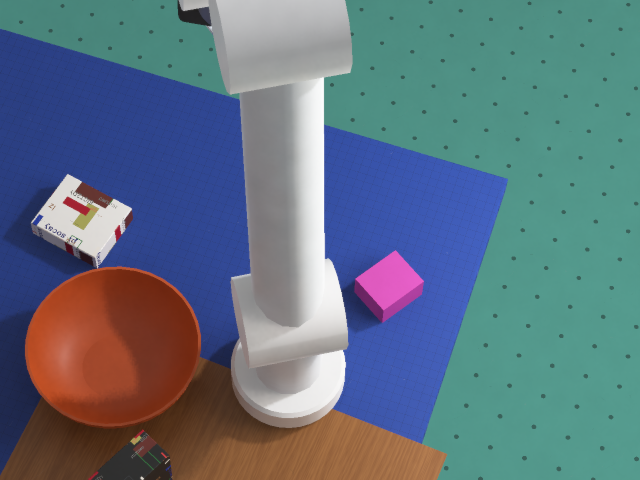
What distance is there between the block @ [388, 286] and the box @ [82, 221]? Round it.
1 foot
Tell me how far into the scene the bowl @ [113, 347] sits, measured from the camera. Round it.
7 feet
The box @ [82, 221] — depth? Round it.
7 feet
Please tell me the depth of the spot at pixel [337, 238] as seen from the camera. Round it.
7 feet
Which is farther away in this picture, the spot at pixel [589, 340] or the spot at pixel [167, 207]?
the spot at pixel [589, 340]
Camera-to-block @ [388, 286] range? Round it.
7 feet
